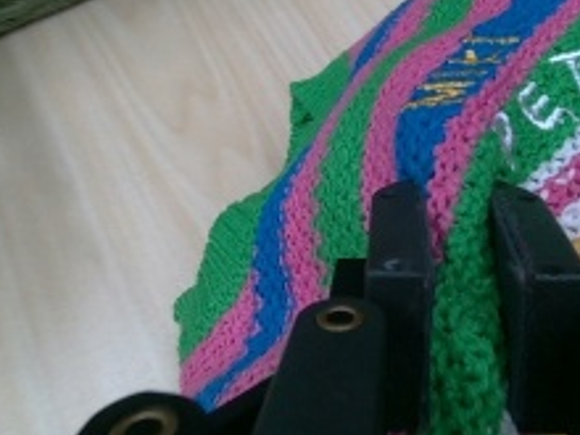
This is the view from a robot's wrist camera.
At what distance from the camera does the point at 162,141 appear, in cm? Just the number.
28.3
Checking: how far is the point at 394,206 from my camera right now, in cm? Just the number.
8.6
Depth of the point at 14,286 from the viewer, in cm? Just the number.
26.8
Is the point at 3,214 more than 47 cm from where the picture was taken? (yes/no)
no
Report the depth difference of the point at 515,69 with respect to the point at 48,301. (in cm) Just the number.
-16.2
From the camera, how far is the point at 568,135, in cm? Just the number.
9.2
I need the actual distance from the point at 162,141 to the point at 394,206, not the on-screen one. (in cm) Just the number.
21.3
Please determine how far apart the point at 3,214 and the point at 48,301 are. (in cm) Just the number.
5.1
